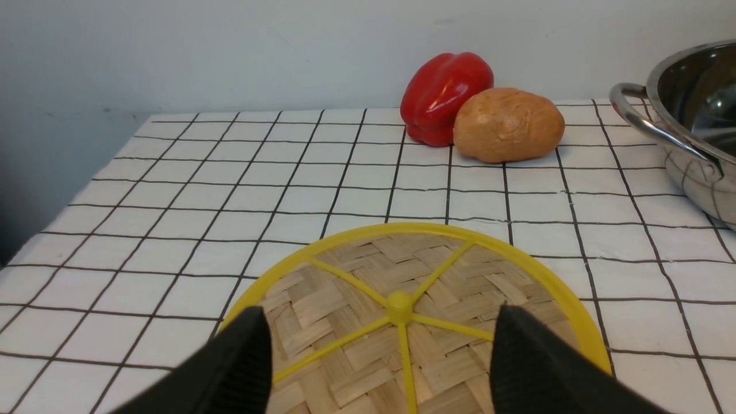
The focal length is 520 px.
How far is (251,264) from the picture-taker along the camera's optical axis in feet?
1.243

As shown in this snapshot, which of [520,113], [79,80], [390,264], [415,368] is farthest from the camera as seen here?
[79,80]

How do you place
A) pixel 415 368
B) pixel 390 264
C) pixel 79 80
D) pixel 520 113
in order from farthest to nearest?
pixel 79 80 > pixel 520 113 > pixel 390 264 > pixel 415 368

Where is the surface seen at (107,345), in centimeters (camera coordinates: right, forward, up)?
(-16.5, 32.6, -8.2)

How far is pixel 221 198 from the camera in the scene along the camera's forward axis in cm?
45.1

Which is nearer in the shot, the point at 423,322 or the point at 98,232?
the point at 423,322

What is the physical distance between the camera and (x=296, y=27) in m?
0.521

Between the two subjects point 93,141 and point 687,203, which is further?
point 93,141

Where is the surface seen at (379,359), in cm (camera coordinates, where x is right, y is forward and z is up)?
(0.4, 26.5, -7.4)

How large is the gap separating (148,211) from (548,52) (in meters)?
0.406

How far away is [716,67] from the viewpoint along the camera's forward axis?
0.413 m

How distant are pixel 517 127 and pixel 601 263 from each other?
130mm

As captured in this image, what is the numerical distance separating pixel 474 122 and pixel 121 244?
0.300 metres

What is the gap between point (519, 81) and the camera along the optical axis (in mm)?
540

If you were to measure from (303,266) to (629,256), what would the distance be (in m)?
0.224

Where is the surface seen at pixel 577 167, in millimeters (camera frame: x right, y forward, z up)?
(180, 454, 40)

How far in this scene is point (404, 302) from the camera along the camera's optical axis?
280 mm

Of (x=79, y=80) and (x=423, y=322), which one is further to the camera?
(x=79, y=80)

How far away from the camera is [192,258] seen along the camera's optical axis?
0.389 m

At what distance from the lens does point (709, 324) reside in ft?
1.011

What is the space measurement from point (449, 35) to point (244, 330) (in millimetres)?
471

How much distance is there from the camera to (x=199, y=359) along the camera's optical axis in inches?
3.58

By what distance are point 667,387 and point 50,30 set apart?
620 mm
